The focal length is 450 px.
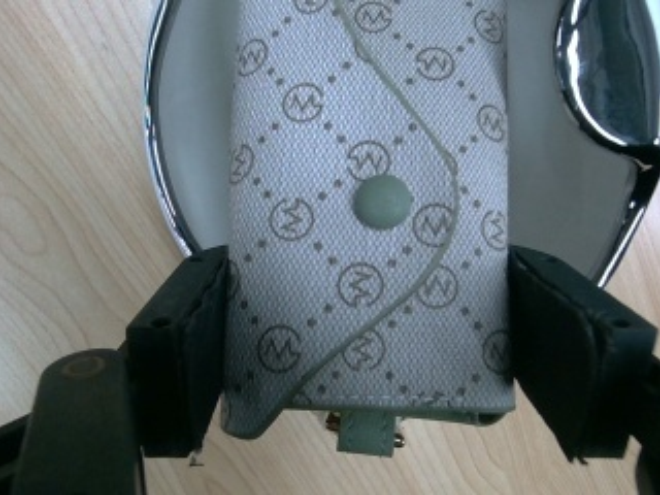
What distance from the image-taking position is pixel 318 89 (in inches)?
3.41

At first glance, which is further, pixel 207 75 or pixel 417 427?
pixel 417 427

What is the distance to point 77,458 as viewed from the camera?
0.050m

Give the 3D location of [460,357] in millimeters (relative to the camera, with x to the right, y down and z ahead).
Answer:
(24, 20, 82)

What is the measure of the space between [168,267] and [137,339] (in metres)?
0.123

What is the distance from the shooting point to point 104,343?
0.178 meters

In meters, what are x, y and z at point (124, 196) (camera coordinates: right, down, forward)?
(-0.079, -0.020, 0.173)

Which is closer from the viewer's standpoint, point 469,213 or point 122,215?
point 469,213

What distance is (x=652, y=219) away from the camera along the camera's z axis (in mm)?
261

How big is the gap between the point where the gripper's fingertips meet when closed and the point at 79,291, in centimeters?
12.2

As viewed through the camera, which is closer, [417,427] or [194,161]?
[194,161]

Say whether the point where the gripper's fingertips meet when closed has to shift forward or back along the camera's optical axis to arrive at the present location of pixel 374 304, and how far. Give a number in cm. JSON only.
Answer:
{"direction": "back", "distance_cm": 3.0}

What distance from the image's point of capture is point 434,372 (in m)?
0.082

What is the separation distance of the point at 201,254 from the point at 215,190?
0.061ft

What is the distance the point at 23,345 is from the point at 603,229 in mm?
199

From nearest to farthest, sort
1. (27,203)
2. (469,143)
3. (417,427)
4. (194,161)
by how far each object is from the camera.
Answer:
1. (469,143)
2. (194,161)
3. (27,203)
4. (417,427)

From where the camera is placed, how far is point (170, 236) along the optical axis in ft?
0.592

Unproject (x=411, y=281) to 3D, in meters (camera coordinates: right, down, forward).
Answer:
(0.015, 0.006, 0.083)

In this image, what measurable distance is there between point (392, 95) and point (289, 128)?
21mm

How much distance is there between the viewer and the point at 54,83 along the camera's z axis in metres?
0.160

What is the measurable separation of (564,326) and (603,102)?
0.159ft

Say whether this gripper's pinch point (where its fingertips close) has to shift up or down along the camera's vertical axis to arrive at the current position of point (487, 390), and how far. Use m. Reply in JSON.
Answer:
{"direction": "down", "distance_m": 0.020}

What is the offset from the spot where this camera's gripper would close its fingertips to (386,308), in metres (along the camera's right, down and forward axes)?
(0.002, 0.005, -0.030)

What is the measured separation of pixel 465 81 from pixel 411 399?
0.202 feet

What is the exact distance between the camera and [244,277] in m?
0.084

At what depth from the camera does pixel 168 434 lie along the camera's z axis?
7.0 cm

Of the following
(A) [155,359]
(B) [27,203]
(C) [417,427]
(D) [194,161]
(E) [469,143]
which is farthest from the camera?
(C) [417,427]
